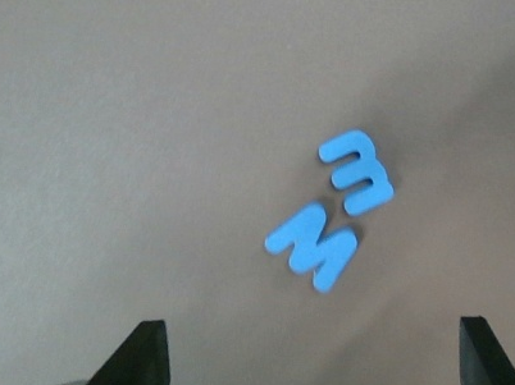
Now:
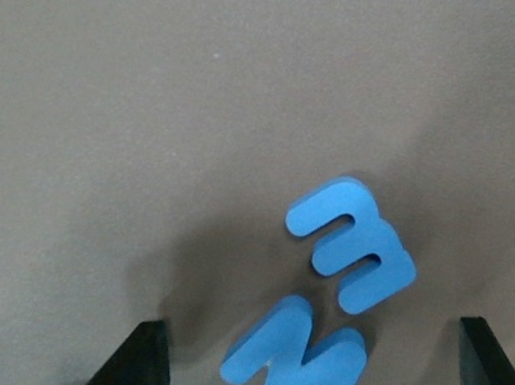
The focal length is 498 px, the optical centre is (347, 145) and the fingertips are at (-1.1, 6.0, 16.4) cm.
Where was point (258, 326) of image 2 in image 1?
[292, 217]
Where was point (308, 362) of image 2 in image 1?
[320, 244]
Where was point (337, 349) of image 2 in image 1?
[338, 238]
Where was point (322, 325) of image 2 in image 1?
[332, 220]
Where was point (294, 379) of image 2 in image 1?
[310, 254]
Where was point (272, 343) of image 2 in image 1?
[299, 230]
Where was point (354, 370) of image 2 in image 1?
[348, 252]
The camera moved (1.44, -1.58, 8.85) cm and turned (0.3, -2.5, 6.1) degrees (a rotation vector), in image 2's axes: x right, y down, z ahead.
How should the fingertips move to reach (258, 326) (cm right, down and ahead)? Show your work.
Match in image 1: (292, 217)
Lens distortion: small
Corrected for the turn = (292, 217) rotated by (-0.3, 2.5, -6.1) degrees = (322, 224)
Parallax in y = 224 - 326 = -102 px
Pixels from centre = 224 - 145 = 79 px
Depth = (focal length * move down - pixels from centre * move ahead) / parallax = (498 * (-1.58) - 79 * 8.85) / (-102) = (-786.84 - 699.15) / (-102) = -1485.99 / (-102) = 14.6 cm
Right of the camera = (x - centre x) * depth / focal length = (258 - 347) * 14.6 / 498 = -2.6 cm
Down from the camera = (y - centre y) * depth / focal length = (326 - 145) * 14.6 / 498 = 5.3 cm
From the fingertips = (right, down, depth) - fingertips = (-2.6, 5.3, 14.6) - (-1.1, 6.0, 16.4) = (-1.5, -0.7, -1.8) cm
Is that point where the fingertips would close? yes
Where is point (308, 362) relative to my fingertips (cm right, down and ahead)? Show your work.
Match in image 1: (320, 244)
Lens distortion: small
Corrected for the turn = (320, 244) rotated by (-0.3, 2.5, -6.1) degrees = (353, 248)
Parallax in y = 248 - 362 = -114 px
Pixels from centre = 248 - 145 = 103 px
Depth = (focal length * move down - pixels from centre * move ahead) / parallax = (498 * (-1.58) - 103 * 8.85) / (-114) = (-786.84 - 911.55) / (-114) = -1698.39 / (-114) = 14.9 cm
Right of the camera = (x - centre x) * depth / focal length = (308 - 347) * 14.9 / 498 = -1.2 cm
Down from the camera = (y - centre y) * depth / focal length = (362 - 145) * 14.9 / 498 = 6.5 cm
From the fingertips = (right, down, depth) - fingertips = (-1.2, 6.5, 14.9) - (-1.1, 6.0, 16.4) = (-0.1, 0.5, -1.5) cm
Is that point where the fingertips would close? yes
